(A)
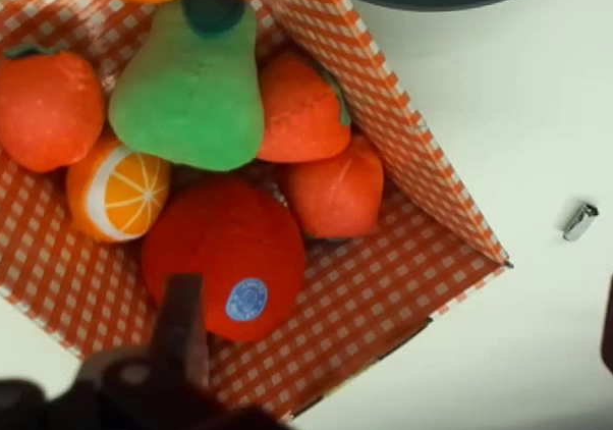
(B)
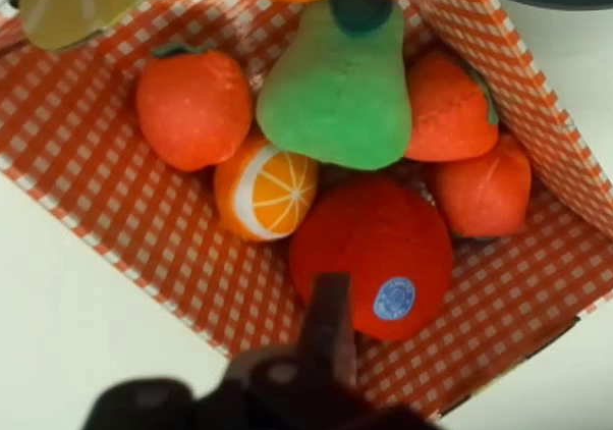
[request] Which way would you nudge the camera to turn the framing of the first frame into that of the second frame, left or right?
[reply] left
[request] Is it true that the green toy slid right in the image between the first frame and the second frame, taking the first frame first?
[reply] yes
